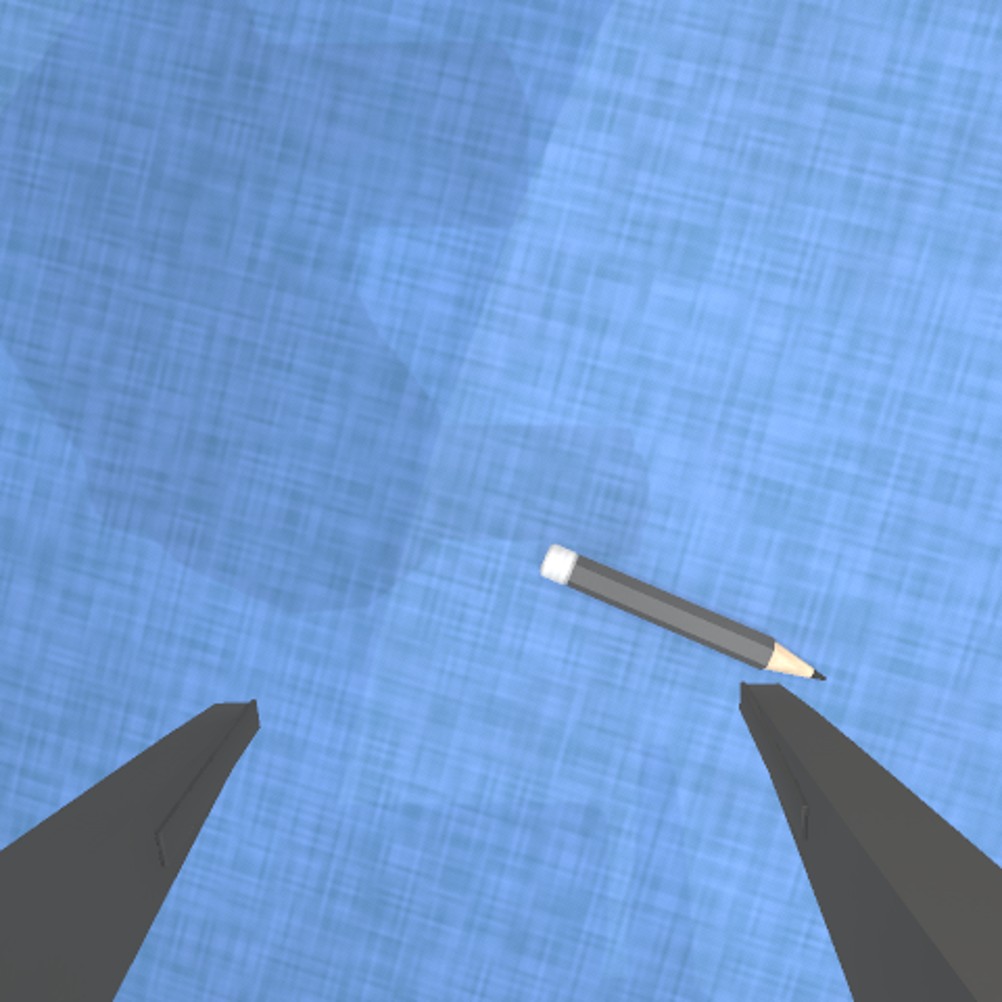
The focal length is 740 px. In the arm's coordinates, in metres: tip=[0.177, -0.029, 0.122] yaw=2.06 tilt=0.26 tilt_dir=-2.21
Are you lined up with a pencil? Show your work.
Pencil: pixel (673, 612)
Where the gripper would land: (559, 601)
Error right in the picture: about 0.035 m
Error up in the picture: about -0.002 m
Picture right, in the arm's axes = (cos(yaw), sin(yaw)) = (cos(2.06), sin(2.06)) = (-0.470, 0.883)
Picture up, in the arm's axes = (-sin(yaw), cos(yaw)) = (-0.883, -0.470)
Move = error right * picture right + error up * picture up = 0.035 * (-0.470, 0.883) + (-0.002) * (-0.883, -0.470) = (-0.015, 0.032) m
Goal = tip + move = (0.177, -0.029) + (-0.015, 0.032) = (0.162, 0.003) m
Distance to move = sqrt((-0.015)^2 + 0.032^2) = 0.035 m
Lined up (within 0.02 m)? 0.035 >= 0.02, so no
